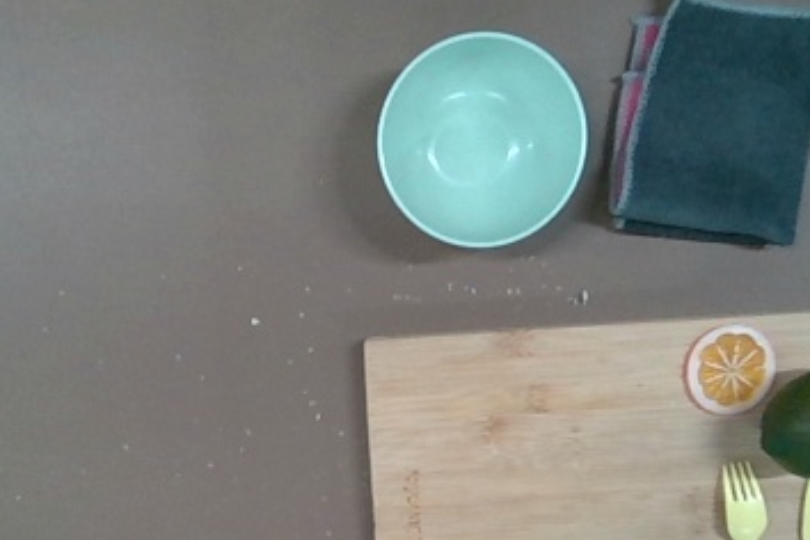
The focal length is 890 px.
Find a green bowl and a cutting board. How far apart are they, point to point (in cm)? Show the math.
Green bowl: at (483, 126), depth ~ 54.2 cm
Cutting board: at (550, 527), depth ~ 58.6 cm
Difference in the image plane ~ 25.7 cm
Depth difference = 58.6 - 54.2 = 4.4 cm
Straight-line distance = sqrt(difference in the image plane**2 + depth difference**2) = sqrt(25.7**2 + 4.4**2) = 26.1 cm
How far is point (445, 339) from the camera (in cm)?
56.7
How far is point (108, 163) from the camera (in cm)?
56.4
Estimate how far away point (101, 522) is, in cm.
60.8
